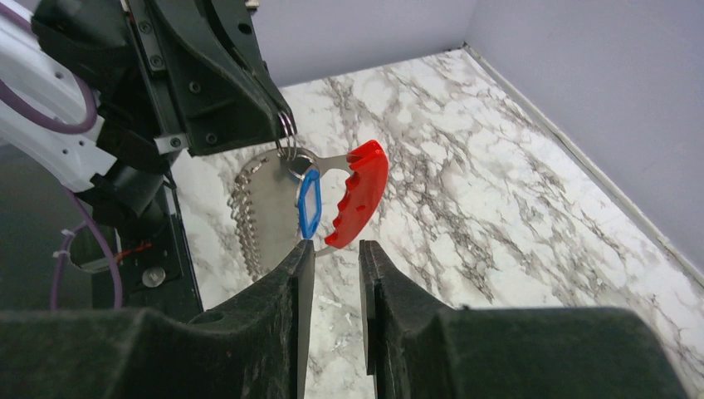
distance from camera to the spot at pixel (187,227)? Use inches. About 21.6 in from the camera.
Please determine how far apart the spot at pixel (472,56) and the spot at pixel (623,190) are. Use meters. I get 0.443 m.
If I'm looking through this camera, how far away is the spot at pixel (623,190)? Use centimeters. The depth is 66.3 cm.
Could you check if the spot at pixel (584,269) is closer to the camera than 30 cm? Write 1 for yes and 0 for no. 0
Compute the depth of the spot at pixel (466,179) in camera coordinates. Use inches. Around 25.4 in.
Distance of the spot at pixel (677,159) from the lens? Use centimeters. Around 57.2 cm.
